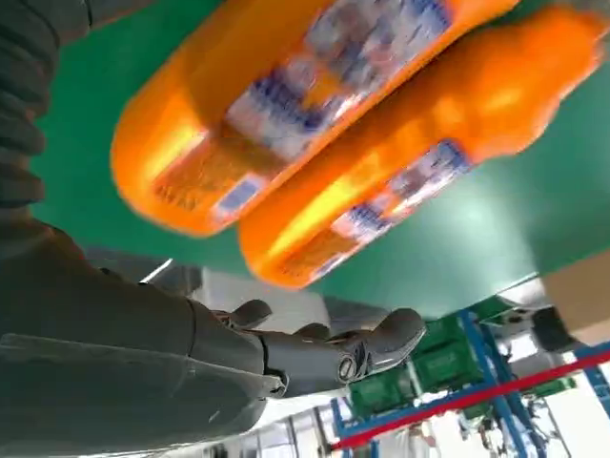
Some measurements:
Q: From the viewpoint of this shot, is the point at (528, 95) under 0.1 m away?
A: No.
Q: The point at (528, 93) is how far from the point at (591, 62)? Use m.
A: 0.04 m.
Q: What depth would a depth sensor at the camera report for the point at (520, 112)? Use m.
A: 0.22 m.
